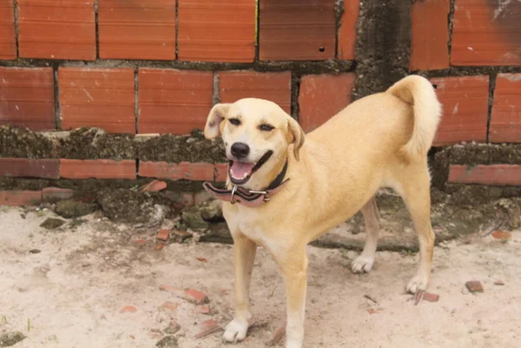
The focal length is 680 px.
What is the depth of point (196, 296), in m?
3.279
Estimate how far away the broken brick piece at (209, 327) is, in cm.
306.2
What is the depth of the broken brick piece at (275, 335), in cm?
302.7
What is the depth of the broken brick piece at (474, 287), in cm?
340.6
